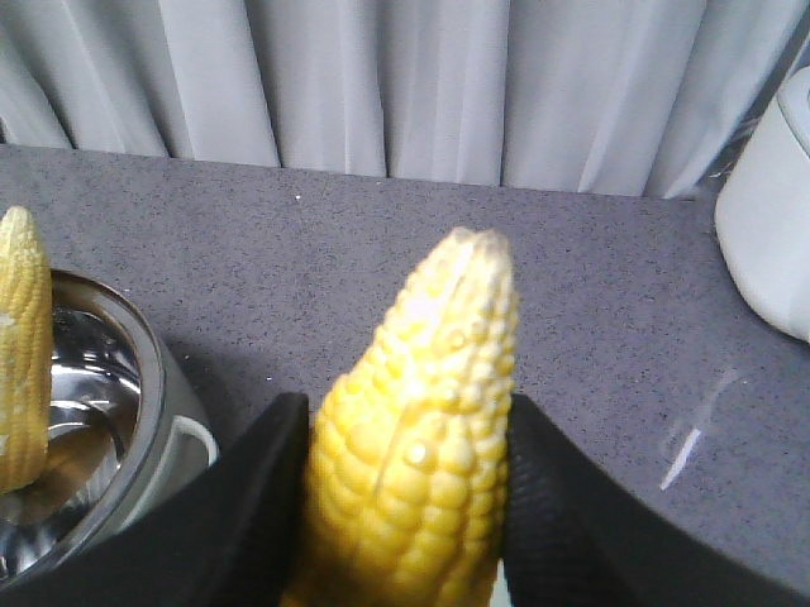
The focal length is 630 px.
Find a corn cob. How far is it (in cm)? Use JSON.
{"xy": [406, 474], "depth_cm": 9.6}
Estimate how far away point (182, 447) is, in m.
0.38
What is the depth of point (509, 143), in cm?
67.7
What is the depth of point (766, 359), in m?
0.54
